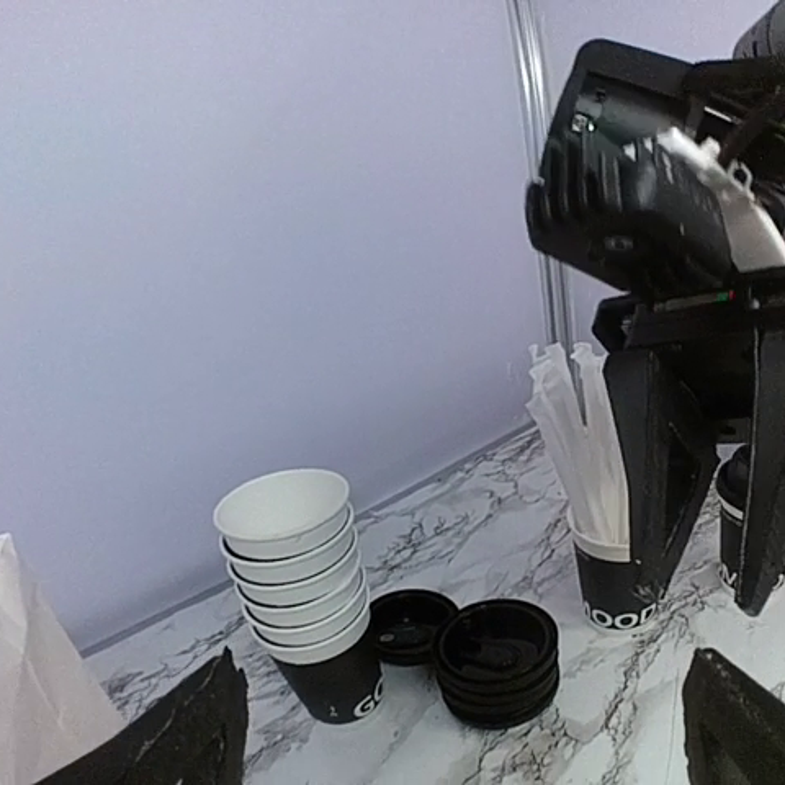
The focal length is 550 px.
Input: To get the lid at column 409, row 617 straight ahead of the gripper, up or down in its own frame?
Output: Move the gripper down.
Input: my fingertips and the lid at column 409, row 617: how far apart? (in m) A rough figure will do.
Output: Something like 0.41 m.
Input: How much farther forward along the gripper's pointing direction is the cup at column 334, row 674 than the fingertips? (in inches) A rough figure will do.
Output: The cup at column 334, row 674: 7 in.
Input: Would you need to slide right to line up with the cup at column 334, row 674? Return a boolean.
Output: False
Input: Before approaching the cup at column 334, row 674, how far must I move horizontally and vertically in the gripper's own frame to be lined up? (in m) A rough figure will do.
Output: Move the gripper 0.08 m left and 0.22 m down.
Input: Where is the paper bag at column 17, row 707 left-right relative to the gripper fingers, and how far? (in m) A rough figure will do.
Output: For the paper bag at column 17, row 707: 0.13 m left.
